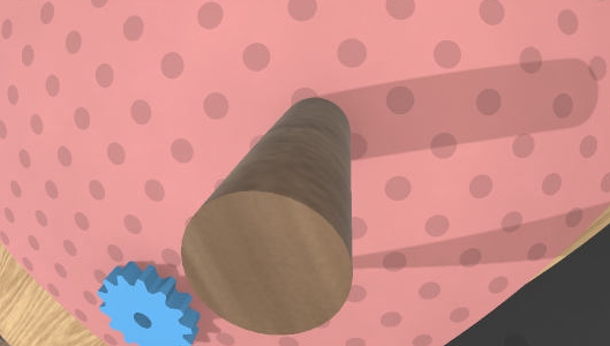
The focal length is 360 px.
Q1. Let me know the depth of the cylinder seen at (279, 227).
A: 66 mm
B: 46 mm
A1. B: 46 mm

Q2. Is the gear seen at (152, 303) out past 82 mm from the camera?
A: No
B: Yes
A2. B: Yes

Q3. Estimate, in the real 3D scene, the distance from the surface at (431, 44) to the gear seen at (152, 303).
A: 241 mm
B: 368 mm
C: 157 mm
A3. C: 157 mm

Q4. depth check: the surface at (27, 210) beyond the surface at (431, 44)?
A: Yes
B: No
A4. A: Yes

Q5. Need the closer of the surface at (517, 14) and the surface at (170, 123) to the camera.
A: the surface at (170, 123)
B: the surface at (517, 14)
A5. B: the surface at (517, 14)

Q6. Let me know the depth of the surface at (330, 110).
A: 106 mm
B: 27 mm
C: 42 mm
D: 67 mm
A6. A: 106 mm

